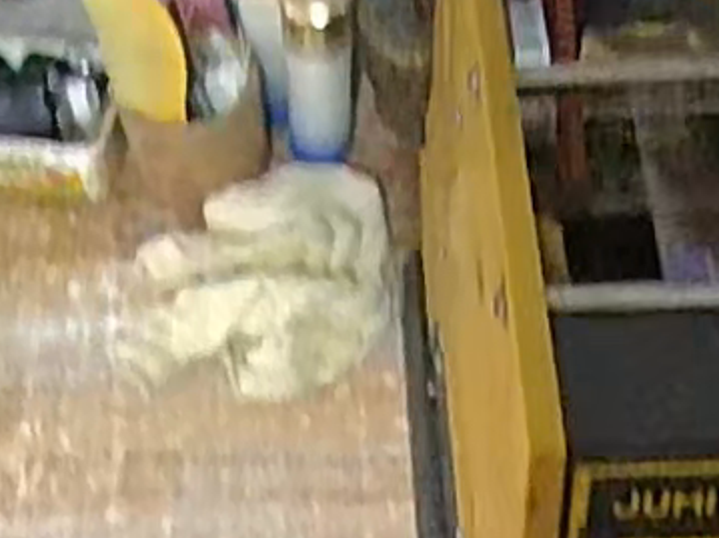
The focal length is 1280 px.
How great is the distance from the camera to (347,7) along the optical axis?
74.0 cm

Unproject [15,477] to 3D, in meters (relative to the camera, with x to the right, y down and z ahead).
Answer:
(-0.202, 0.121, 0.753)

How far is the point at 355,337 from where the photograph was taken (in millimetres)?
769

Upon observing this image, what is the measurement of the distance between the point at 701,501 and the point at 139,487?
18.31 inches

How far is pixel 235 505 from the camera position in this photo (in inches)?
29.37

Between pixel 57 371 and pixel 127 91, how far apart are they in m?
0.182

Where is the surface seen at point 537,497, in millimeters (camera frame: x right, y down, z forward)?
(47, 60, 341)

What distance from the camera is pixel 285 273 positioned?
78.5 centimetres

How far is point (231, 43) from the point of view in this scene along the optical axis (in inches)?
31.87

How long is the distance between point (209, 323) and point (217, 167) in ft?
0.355

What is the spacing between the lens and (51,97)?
2.671ft

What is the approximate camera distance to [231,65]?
810mm

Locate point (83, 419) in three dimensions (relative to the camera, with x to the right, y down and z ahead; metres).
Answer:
(-0.167, 0.090, 0.774)

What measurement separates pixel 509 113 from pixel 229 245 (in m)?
0.412

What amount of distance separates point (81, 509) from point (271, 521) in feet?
0.362

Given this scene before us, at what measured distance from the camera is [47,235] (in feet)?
2.759

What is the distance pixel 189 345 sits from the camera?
77.0 centimetres
